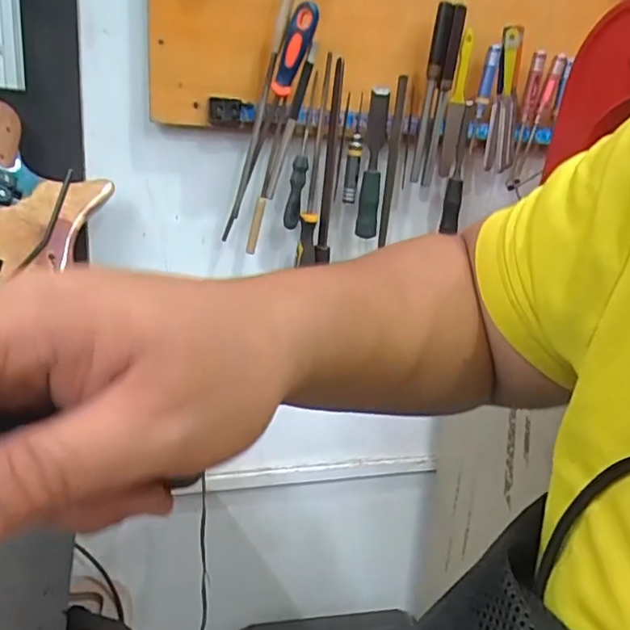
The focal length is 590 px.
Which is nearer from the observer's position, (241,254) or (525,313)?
(525,313)

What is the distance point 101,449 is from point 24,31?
679 mm

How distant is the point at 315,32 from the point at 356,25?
7.5 cm

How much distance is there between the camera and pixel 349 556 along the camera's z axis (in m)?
0.992

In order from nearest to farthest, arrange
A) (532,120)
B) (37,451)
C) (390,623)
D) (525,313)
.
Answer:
(37,451) → (525,313) → (532,120) → (390,623)

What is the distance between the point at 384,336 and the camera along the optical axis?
0.273m

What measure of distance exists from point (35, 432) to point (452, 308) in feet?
0.784

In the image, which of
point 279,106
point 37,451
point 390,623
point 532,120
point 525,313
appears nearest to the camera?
point 37,451

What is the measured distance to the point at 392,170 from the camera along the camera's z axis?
0.765 m

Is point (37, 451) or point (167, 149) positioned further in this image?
point (167, 149)

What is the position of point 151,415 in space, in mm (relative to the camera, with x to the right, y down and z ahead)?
(-46, 28, 167)

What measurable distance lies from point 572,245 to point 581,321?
3.8 centimetres

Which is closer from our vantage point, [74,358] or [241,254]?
[74,358]

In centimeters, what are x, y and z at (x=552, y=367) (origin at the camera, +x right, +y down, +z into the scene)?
(12.9, 2.9, 32.4)

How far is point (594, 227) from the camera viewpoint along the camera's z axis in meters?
0.278

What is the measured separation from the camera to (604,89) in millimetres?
704

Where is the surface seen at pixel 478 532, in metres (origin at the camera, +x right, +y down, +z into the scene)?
(0.230, 0.306, 0.834)

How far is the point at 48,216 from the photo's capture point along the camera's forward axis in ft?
2.127

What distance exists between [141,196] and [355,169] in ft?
0.933

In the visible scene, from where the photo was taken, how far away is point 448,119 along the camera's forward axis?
760mm

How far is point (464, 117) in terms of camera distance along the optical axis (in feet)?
2.508

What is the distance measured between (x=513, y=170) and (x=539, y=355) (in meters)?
0.550

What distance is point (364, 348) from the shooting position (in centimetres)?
25.8
